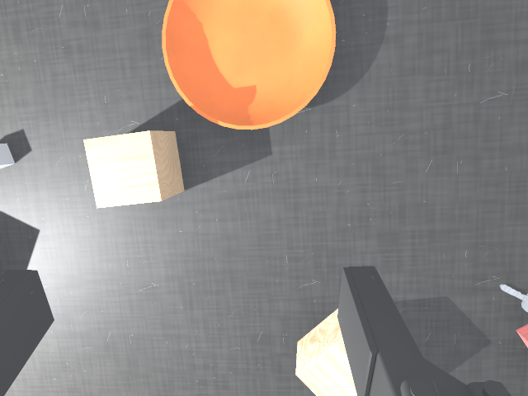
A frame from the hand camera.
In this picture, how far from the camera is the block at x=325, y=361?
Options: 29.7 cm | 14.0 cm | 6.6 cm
29.7 cm
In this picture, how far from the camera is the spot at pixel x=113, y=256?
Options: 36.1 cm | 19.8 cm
36.1 cm
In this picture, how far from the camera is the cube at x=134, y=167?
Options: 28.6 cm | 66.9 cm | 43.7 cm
28.6 cm
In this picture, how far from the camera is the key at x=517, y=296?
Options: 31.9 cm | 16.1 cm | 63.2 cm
31.9 cm
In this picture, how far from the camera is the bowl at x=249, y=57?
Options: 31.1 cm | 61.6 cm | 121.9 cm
31.1 cm
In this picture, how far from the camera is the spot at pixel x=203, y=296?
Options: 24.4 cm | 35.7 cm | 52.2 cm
35.7 cm
